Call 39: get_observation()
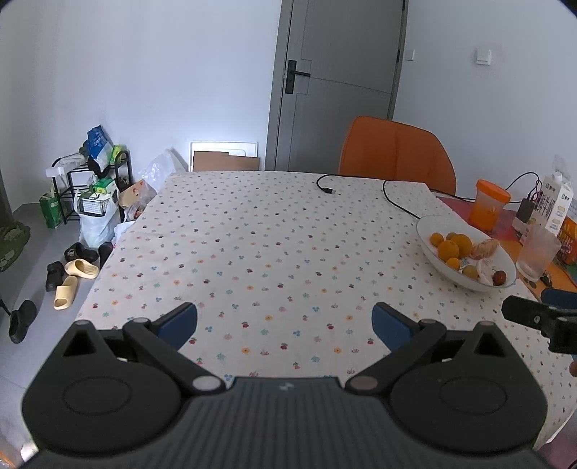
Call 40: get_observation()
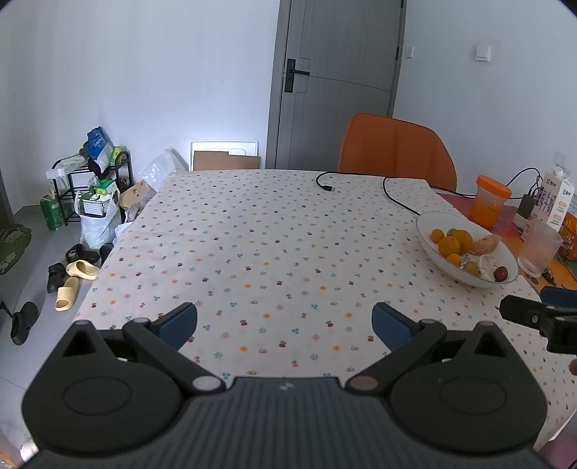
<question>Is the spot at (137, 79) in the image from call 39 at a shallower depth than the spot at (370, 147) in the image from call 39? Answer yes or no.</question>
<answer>no</answer>
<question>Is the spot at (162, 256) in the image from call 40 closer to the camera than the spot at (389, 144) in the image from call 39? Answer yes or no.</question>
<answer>yes</answer>
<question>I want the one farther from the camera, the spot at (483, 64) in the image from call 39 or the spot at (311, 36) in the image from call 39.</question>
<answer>the spot at (311, 36) in the image from call 39</answer>
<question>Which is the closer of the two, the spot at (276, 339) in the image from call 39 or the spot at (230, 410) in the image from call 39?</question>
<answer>the spot at (230, 410) in the image from call 39</answer>
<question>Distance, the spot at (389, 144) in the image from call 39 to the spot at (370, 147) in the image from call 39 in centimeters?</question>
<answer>roughly 9.4 centimetres</answer>
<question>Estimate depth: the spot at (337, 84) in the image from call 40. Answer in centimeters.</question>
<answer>roughly 155.3 centimetres</answer>
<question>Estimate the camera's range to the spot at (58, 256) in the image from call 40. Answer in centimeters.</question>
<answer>roughly 131.2 centimetres</answer>
